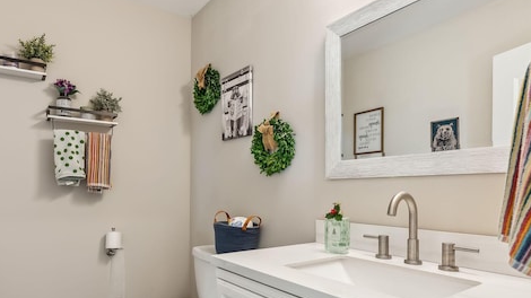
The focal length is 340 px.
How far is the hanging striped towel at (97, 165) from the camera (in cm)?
210.4
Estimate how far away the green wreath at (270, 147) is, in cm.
168.7
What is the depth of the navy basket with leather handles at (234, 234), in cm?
175.6
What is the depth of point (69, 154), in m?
1.996
